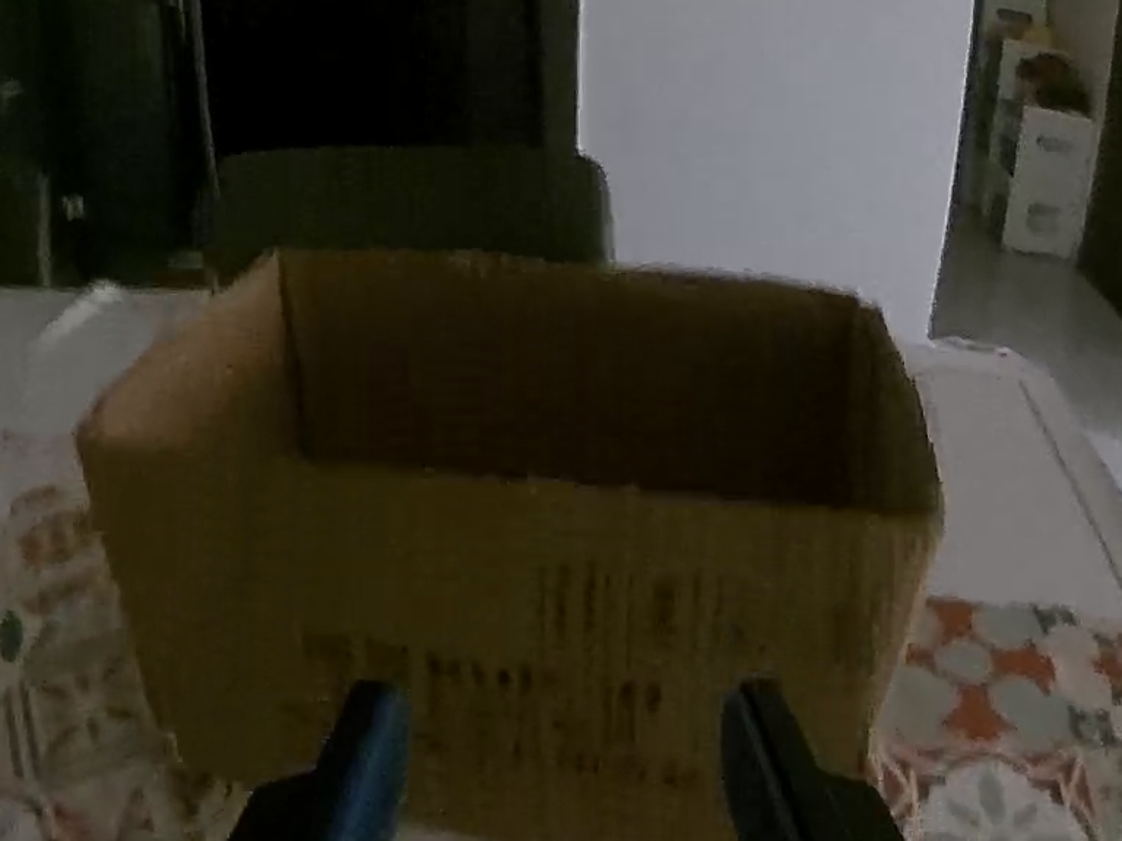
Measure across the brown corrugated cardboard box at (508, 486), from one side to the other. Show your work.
Real size ≈ 20.2 cm
Opposite edges: (476, 833), (529, 263)
Size in pixels = sqrt((529 - 476)^2 + (833 - 263)^2) = 572 px
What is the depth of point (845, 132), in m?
1.265
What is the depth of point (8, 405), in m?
0.554
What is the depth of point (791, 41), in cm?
120.4
